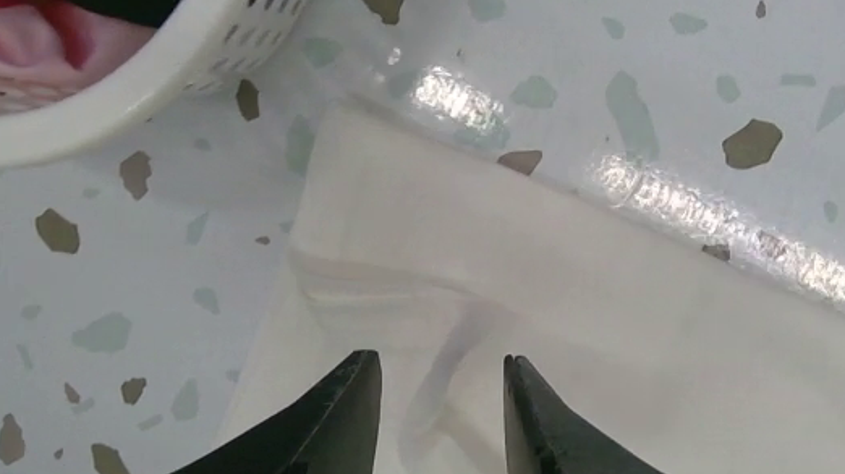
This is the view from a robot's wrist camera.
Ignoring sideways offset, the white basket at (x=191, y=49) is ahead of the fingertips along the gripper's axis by 3.9 cm.
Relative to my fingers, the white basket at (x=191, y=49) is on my left.
